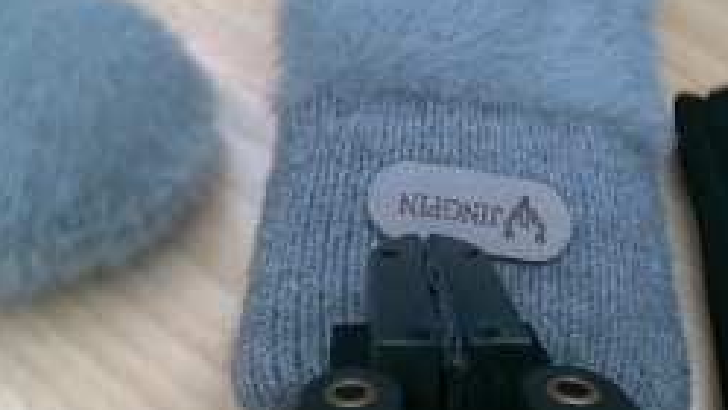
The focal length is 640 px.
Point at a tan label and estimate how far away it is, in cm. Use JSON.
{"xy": [469, 212], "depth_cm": 11.7}
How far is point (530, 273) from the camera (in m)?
0.109
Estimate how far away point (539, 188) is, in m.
0.120
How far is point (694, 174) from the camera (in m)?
0.151
